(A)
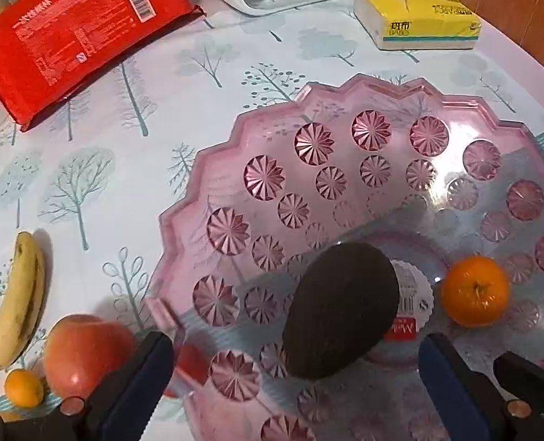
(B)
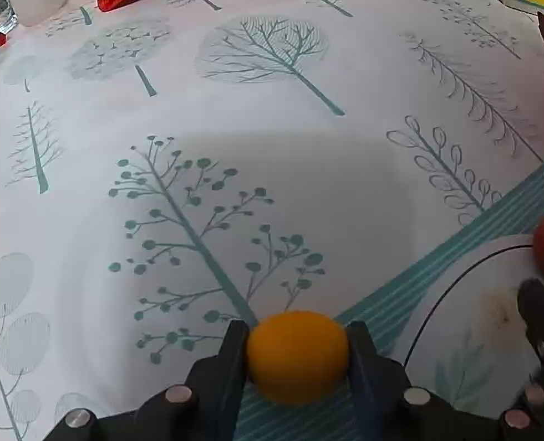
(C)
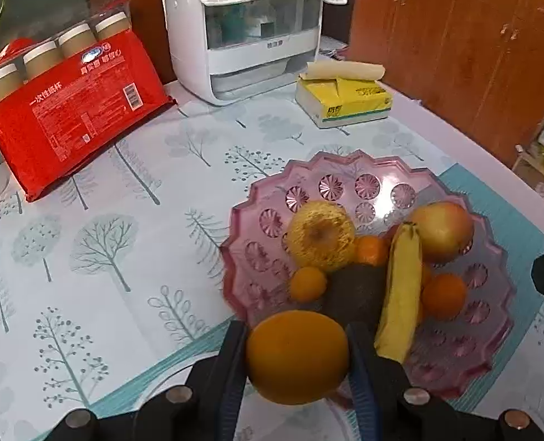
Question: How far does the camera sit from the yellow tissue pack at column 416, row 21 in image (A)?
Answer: approximately 0.308 metres

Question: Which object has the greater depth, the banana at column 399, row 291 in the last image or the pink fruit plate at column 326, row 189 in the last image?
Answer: the pink fruit plate

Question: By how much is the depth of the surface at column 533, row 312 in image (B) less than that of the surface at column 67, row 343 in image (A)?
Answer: 0.056 metres

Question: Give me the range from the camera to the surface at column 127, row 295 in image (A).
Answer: approximately 0.238 metres

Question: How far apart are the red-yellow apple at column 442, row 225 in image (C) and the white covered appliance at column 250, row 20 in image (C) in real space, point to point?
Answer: approximately 0.422 metres

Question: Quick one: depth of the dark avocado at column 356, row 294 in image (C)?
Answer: approximately 0.276 metres

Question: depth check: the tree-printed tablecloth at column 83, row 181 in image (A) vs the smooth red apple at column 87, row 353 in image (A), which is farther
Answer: the tree-printed tablecloth

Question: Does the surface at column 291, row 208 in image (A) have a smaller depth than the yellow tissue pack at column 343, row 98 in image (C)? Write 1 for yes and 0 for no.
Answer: 1

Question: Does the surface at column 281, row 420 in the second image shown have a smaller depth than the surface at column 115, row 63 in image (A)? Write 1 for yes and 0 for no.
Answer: 1

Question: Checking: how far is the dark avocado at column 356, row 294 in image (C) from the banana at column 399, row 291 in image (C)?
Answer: approximately 0.037 metres

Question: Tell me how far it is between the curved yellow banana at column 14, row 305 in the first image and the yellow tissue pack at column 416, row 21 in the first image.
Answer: approximately 0.478 metres

